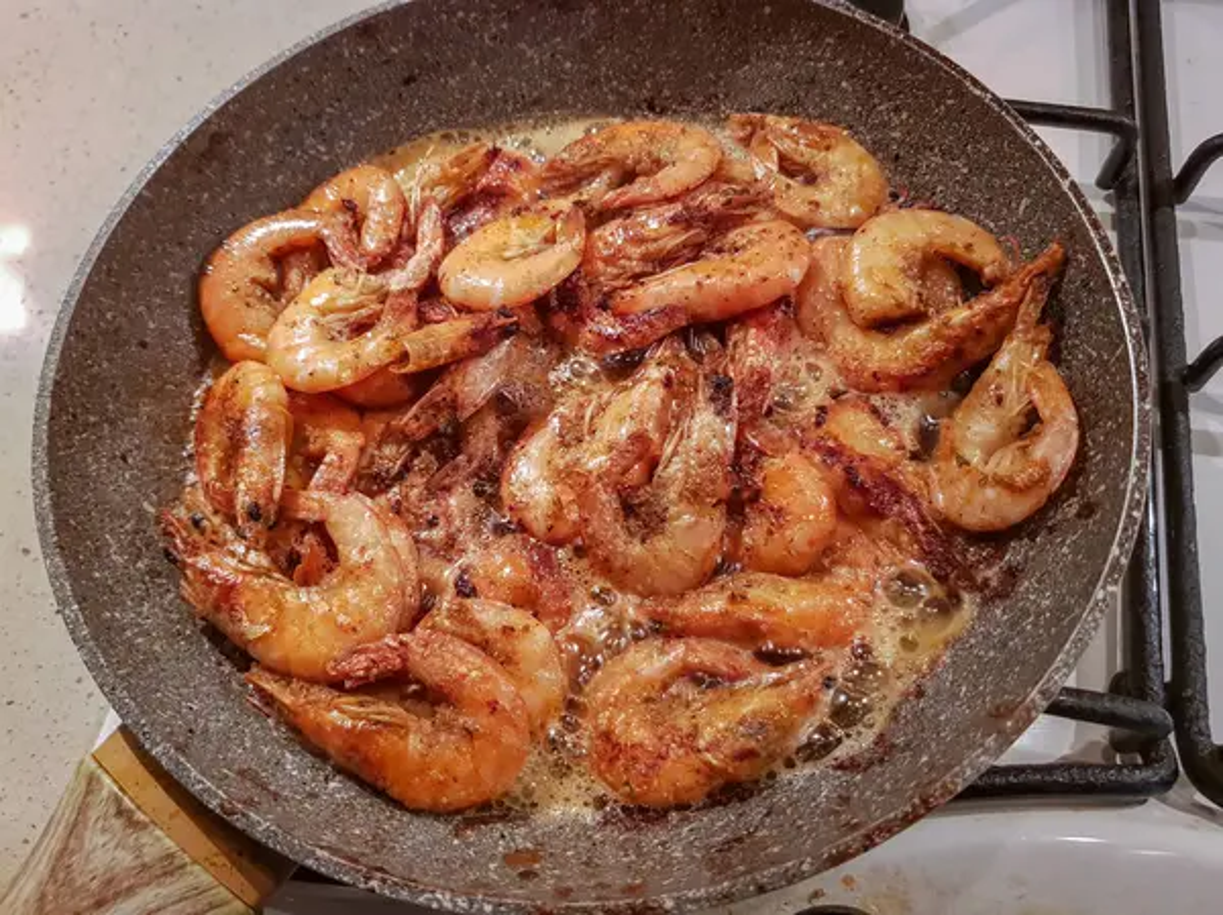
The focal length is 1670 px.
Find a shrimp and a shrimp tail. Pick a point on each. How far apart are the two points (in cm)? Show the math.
Shrimp: pixel (416, 722), depth ≈ 41.5 cm
Shrimp tail: pixel (453, 341), depth ≈ 45.7 cm
Difference in the image plane ≈ 9.8 cm
Depth difference = 45.7 - 41.5 = 4.2 cm
Total distance = sqrt(difference in the image plane^2 + depth difference^2) = sqrt(9.8^2 + 4.2^2) = 10.7 cm
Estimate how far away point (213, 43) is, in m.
0.598
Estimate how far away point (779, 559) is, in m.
0.440
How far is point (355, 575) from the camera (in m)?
0.432
